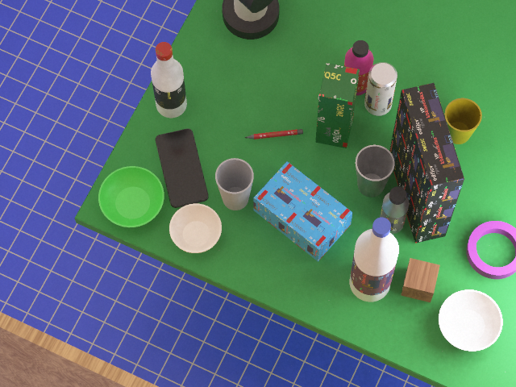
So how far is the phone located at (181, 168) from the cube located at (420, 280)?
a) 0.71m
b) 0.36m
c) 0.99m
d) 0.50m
d
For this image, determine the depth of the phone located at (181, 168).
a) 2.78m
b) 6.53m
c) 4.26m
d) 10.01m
a
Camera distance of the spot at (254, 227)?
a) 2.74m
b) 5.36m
a
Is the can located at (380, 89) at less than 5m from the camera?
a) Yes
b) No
a
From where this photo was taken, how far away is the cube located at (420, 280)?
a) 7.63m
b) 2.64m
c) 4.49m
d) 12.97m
b
